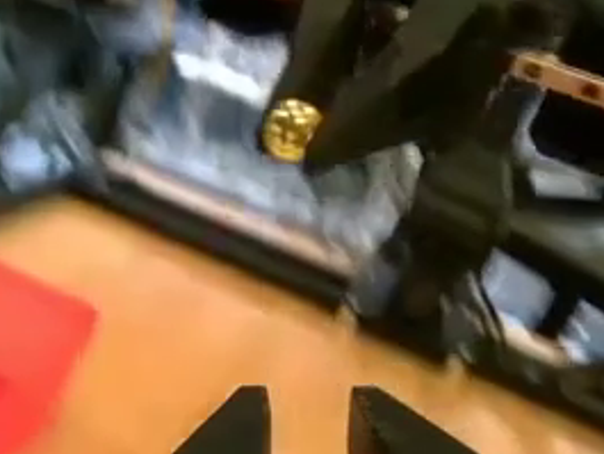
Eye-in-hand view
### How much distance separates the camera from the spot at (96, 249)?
68.9 cm.

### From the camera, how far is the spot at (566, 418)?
67.8 cm.

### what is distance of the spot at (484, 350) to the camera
69.9 cm.

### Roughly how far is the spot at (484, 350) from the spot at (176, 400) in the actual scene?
31.9 cm.

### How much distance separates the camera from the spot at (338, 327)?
72.9 cm.

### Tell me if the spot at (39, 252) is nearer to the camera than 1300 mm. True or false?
True.

